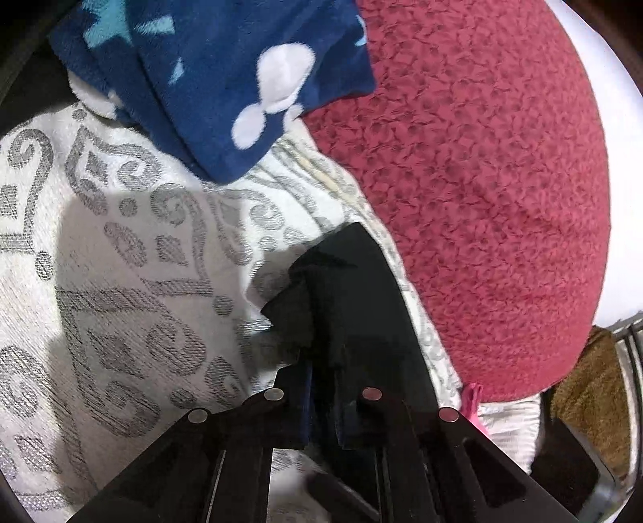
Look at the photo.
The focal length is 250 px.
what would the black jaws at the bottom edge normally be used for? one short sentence They are used to grip and pick up objects.
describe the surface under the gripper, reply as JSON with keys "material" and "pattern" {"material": "fabric", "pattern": "grey swirls and dots on off-white"}
Is the patterned bedcover at pixel [121, 241] more distant from the camera than 5 centimeters? yes
The patterned bedcover at pixel [121, 241] is how far from the surface at [435, 139] (cm)? Just the number. 26.1
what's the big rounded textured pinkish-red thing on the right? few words a cushion or pillow, by the look of it
